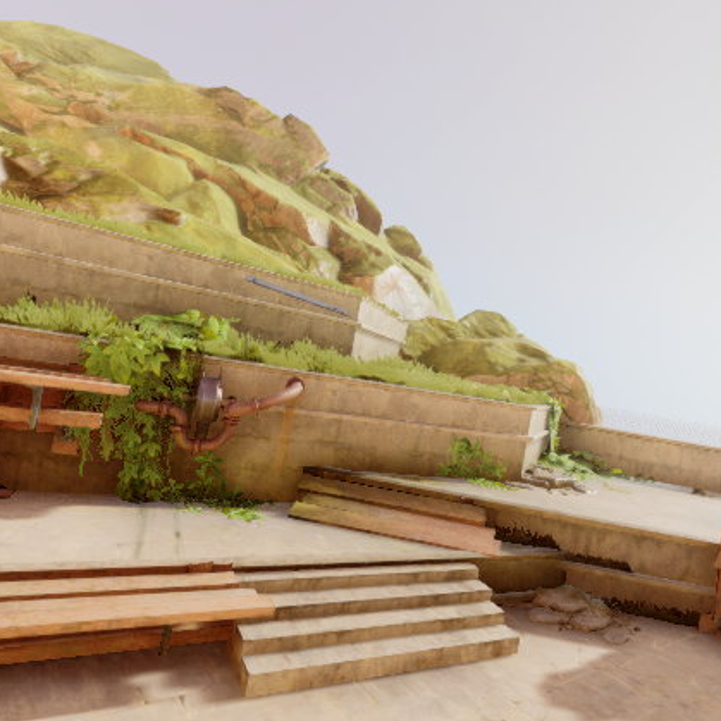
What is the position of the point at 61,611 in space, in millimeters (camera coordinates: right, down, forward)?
(-2234, 1921, 4524)

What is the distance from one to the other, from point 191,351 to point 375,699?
4838mm

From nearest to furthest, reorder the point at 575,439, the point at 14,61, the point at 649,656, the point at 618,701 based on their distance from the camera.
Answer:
the point at 618,701 < the point at 649,656 < the point at 575,439 < the point at 14,61

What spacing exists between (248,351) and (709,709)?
7.35 metres

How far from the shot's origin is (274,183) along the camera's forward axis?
63.7 feet

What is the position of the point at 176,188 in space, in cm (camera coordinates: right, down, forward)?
(-494, -473, 1611)

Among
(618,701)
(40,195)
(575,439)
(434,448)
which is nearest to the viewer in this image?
(618,701)

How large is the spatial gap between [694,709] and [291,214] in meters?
15.7

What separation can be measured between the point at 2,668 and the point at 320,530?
11.0ft

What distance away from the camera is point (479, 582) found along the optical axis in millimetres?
6652

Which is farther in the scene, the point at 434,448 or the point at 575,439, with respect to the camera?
the point at 575,439

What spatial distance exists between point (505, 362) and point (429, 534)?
8075 millimetres

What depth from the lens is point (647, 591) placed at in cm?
741

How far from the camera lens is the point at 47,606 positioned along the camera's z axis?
4636mm

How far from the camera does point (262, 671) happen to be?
478cm

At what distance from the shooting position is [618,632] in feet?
21.8

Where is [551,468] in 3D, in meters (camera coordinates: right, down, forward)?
(3.76, 2.13, 10.31)

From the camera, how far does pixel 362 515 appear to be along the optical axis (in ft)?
24.9

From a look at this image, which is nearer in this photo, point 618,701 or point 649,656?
point 618,701

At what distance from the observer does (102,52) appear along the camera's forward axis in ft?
77.0

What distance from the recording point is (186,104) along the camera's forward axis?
20.1 m

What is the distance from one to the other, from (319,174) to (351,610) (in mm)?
18706

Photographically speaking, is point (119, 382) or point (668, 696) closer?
point (668, 696)
